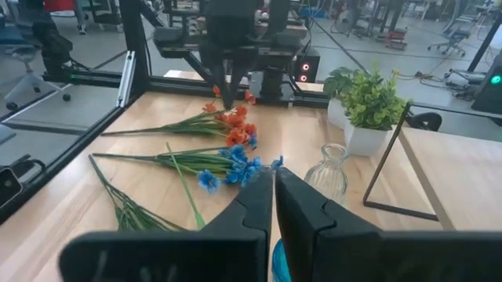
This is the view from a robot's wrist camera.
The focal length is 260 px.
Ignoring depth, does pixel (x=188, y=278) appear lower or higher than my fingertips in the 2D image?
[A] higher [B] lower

[B] lower

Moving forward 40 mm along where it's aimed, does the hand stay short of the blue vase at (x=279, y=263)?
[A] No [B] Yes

[B] Yes

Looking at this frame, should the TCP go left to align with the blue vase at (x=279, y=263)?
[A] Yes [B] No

[B] No

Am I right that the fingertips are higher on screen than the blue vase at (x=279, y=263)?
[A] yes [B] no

[A] yes

